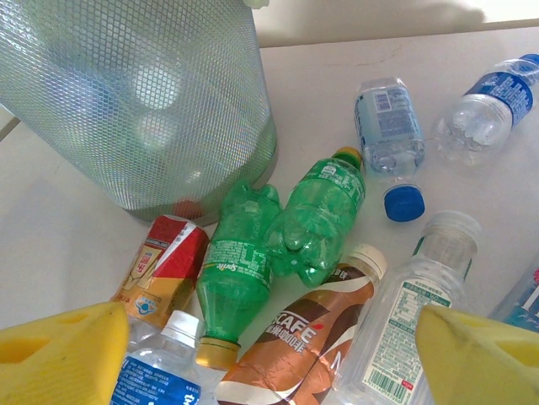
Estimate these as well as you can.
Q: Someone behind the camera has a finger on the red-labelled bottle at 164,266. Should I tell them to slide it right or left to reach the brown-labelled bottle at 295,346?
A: right
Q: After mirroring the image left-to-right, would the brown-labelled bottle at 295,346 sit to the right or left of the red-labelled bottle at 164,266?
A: left
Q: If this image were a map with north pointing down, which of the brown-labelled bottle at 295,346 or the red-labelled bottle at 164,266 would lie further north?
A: the brown-labelled bottle
